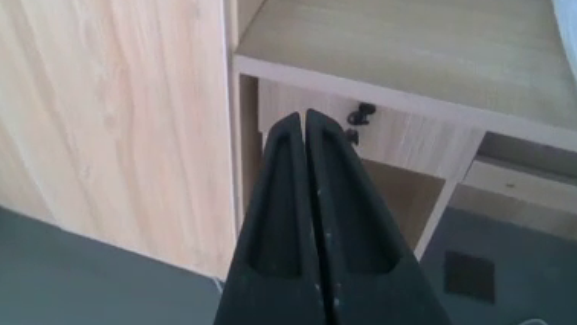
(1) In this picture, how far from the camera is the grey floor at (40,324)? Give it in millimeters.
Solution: 902 mm
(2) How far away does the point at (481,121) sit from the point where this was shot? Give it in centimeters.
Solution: 53.7 cm
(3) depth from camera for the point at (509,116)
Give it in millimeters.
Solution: 531 mm
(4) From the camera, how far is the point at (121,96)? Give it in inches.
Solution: 25.5 in
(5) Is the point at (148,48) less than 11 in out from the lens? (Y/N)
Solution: N
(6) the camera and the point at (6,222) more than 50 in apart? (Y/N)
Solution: N
